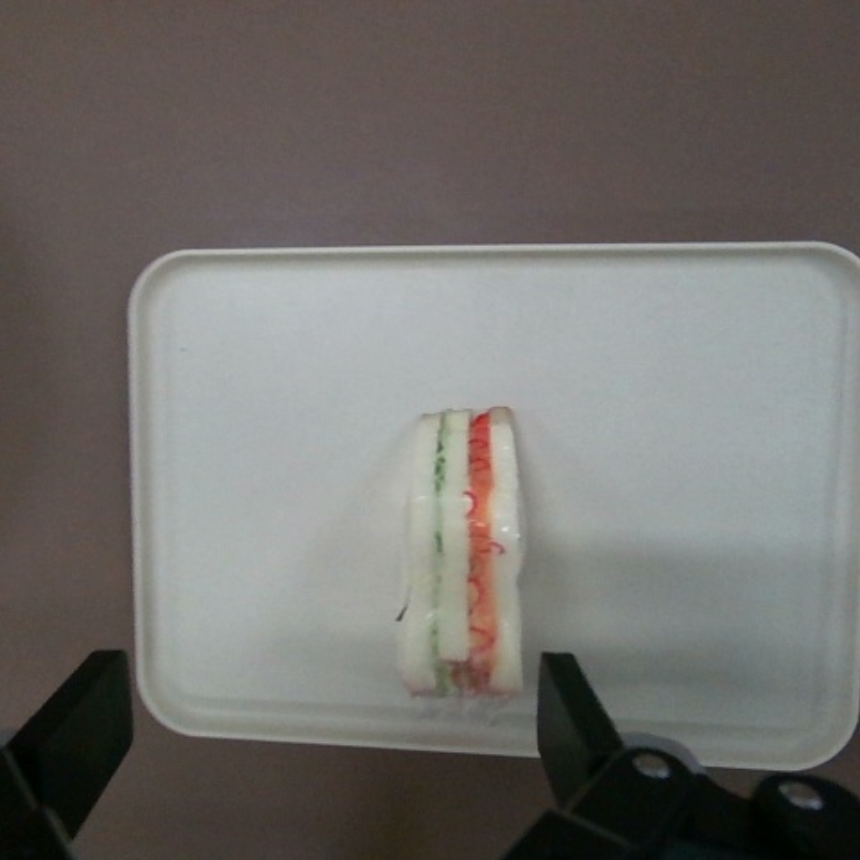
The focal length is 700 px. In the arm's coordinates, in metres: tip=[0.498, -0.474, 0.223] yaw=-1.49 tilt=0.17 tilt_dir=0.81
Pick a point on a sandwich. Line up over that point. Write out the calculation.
Sandwich: at (461, 552)
Where the gripper would land: (404, 540)
Gap right in the picture ~ 0.026 m
Gap up in the picture ~ -0.003 m
Picture right, in the arm's axes = (cos(yaw), sin(yaw)) = (cos(-1.49), sin(-1.49)) = (0.081, -0.997)
Picture up, in the arm's axes = (-sin(yaw), cos(yaw)) = (0.997, 0.081)
Move = gap right * picture right + gap up * picture up = 0.026 * (0.081, -0.997) + (-0.003) * (0.997, 0.081) = (-0.001, -0.026) m
New position = tip + move = (0.498, -0.474) + (-0.001, -0.026) = (0.497, -0.500) m
Distance to move = sqrt((-0.001)**2 + (-0.026)**2) = 0.026 m
Lined up before moving (within 0.02 m)? 0.026 >= 0.02, so no
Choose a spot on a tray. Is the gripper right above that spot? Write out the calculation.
Tray: at (674, 396)
Where the gripper would land: (404, 540)
Gap right in the picture ~ 0.134 m
Gap up in the picture ~ 0.065 m
Picture right, in the arm's axes = (cos(yaw), sin(yaw)) = (cos(-1.49), sin(-1.49)) = (0.081, -0.997)
Picture up, in the arm's axes = (-sin(yaw), cos(yaw)) = (0.997, 0.081)
Move = gap right * picture right + gap up * picture up = 0.134 * (0.081, -0.997) + 0.065 * (0.997, 0.081) = (0.076, -0.128) m
New position = tip + move = (0.498, -0.474) + (0.076, -0.128) = (0.574, -0.602) m
Distance to move = sqrt(0.076**2 + (-0.128)**2) = 0.149 m
Lined up (within 0.02 m)? 0.149 >= 0.02, so no
